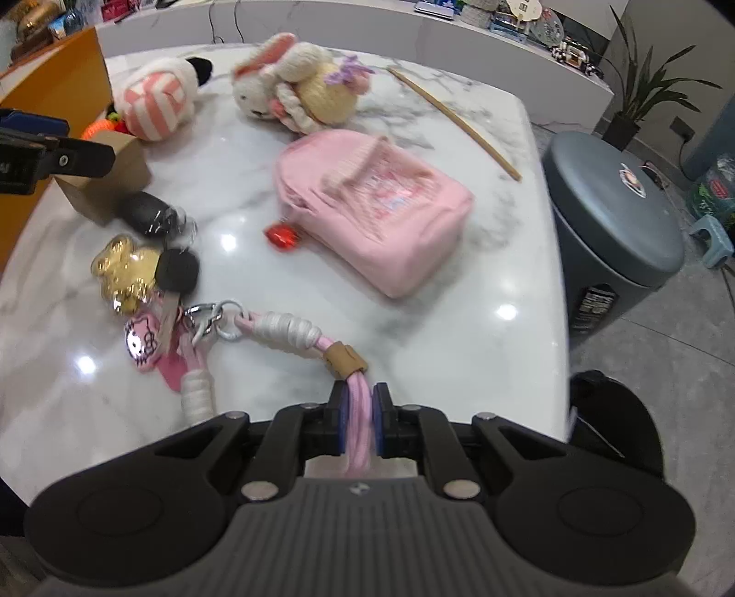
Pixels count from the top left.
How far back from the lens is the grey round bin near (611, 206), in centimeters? 29.4
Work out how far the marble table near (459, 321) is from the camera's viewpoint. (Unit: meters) 0.198
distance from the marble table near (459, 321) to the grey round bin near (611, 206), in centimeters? 26.5
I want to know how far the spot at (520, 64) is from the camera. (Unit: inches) 36.2
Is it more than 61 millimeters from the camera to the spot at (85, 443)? Yes
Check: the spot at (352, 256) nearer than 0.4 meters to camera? Yes
